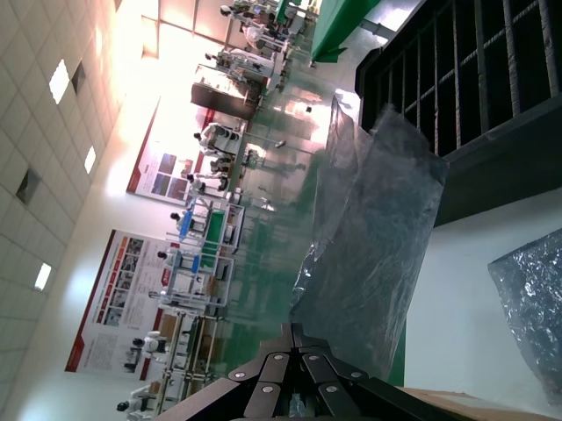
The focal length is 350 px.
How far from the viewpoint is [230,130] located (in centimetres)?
453.3

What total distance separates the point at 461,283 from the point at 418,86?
308mm

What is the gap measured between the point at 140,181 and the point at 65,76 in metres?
2.609

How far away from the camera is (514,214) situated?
46.6cm

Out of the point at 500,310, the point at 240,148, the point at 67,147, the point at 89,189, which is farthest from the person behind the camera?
the point at 89,189

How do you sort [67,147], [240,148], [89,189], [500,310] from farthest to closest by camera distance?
[89,189]
[67,147]
[240,148]
[500,310]

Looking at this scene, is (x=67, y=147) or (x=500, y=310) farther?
(x=67, y=147)

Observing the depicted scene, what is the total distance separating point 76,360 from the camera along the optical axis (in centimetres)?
622.7

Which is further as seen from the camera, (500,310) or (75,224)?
(75,224)

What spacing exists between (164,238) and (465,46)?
7167 millimetres

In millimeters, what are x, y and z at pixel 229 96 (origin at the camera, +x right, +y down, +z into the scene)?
(-1041, -2381, 7313)

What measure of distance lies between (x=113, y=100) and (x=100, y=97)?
0.623 metres

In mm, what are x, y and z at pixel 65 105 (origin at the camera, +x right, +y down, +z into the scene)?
(-3237, -1569, 5179)

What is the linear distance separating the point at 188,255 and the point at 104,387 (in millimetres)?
2878

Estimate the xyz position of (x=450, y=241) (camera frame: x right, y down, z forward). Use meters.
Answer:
(0.282, 0.054, 0.561)

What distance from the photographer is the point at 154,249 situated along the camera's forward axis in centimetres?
699.1

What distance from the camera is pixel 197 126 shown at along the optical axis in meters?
7.730

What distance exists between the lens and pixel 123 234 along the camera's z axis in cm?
687.8

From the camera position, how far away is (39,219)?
5316mm

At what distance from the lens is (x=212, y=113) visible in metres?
7.803

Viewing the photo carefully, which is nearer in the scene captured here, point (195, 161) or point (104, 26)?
point (104, 26)

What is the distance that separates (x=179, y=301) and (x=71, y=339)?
2.128 metres

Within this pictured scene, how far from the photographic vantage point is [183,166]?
293.99 inches
